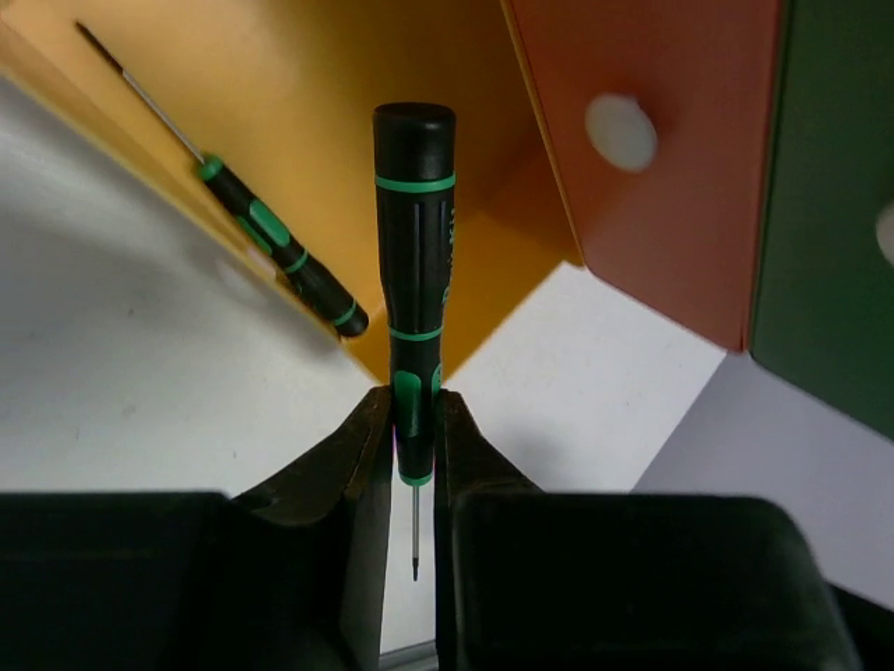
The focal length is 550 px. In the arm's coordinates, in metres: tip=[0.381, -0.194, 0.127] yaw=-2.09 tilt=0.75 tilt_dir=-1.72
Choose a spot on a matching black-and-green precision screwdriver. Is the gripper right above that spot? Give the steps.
Matching black-and-green precision screwdriver: at (280, 249)
Where the gripper would land: (242, 258)
Error right in the picture ≈ 0.009 m
Error up in the picture ≈ 0.006 m
Picture right, in the arm's axes = (cos(yaw), sin(yaw)) = (cos(-2.09), sin(-2.09)) = (-0.496, -0.868)
Picture up, in the arm's axes = (-sin(yaw), cos(yaw)) = (0.868, -0.496)
Move = error right · picture right + error up · picture up = 0.009 · (-0.496, -0.868) + 0.006 · (0.868, -0.496) = (0.001, -0.011) m
Goal = tip + move = (0.381, -0.194) + (0.001, -0.011) = (0.382, -0.205) m
Length of the move = √(0.001² + (-0.011)²) = 0.011 m
Lined up (within 0.02 m)? 0.011 < 0.02, so yes
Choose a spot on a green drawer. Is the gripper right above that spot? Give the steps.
Green drawer: at (824, 196)
Where the gripper would land: (242, 258)
Error right in the picture ≈ 0.068 m
Error up in the picture ≈ 0.057 m
Picture right, in the arm's axes = (cos(yaw), sin(yaw)) = (cos(-2.09), sin(-2.09)) = (-0.496, -0.868)
Picture up, in the arm's axes = (-sin(yaw), cos(yaw)) = (0.868, -0.496)
Move = error right · picture right + error up · picture up = 0.068 · (-0.496, -0.868) + 0.057 · (0.868, -0.496) = (0.016, -0.087) m
Goal = tip + move = (0.381, -0.194) + (0.016, -0.087) = (0.397, -0.281) m
Length of the move = √(0.016² + (-0.087)²) = 0.088 m
Lined up (within 0.02 m)? 0.088 ≥ 0.02, so no
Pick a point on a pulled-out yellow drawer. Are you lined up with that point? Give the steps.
Pulled-out yellow drawer: at (321, 84)
Where the gripper would land: (242, 258)
Error right in the picture ≈ 0.042 m
Error up in the picture ≈ 0.058 m
Picture right, in the arm's axes = (cos(yaw), sin(yaw)) = (cos(-2.09), sin(-2.09)) = (-0.496, -0.868)
Picture up, in the arm's axes = (-sin(yaw), cos(yaw)) = (0.868, -0.496)
Move = error right · picture right + error up · picture up = 0.042 · (-0.496, -0.868) + 0.058 · (0.868, -0.496) = (0.030, -0.065) m
Goal = tip + move = (0.381, -0.194) + (0.030, -0.065) = (0.411, -0.259) m
Length of the move = √(0.030² + (-0.065)²) = 0.072 m
Lined up (within 0.02 m)? 0.072 ≥ 0.02, so no
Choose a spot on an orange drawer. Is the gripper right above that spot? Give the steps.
Orange drawer: at (671, 224)
Where the gripper would land: (242, 258)
Error right in the picture ≈ 0.086 m
Error up in the picture ≈ 0.032 m
Picture right, in the arm's axes = (cos(yaw), sin(yaw)) = (cos(-2.09), sin(-2.09)) = (-0.496, -0.868)
Picture up, in the arm's axes = (-sin(yaw), cos(yaw)) = (0.868, -0.496)
Move = error right · picture right + error up · picture up = 0.086 · (-0.496, -0.868) + 0.032 · (0.868, -0.496) = (-0.015, -0.091) m
Goal = tip + move = (0.381, -0.194) + (-0.015, -0.091) = (0.366, -0.285) m
Length of the move = √((-0.015)² + (-0.091)²) = 0.092 m
Lined up (within 0.02 m)? 0.092 ≥ 0.02, so no
